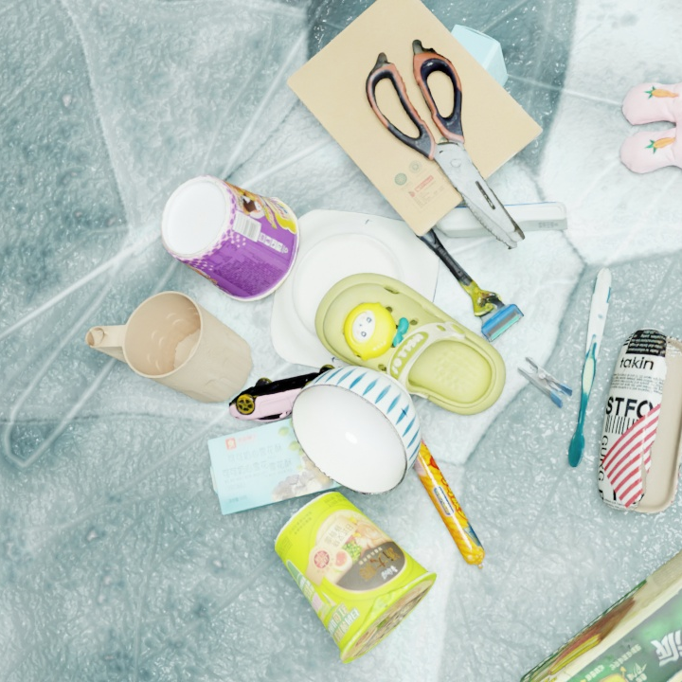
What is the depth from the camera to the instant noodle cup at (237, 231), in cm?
84.4
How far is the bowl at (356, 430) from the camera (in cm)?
75.7
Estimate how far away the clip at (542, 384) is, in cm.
81.6
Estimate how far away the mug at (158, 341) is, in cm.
84.2
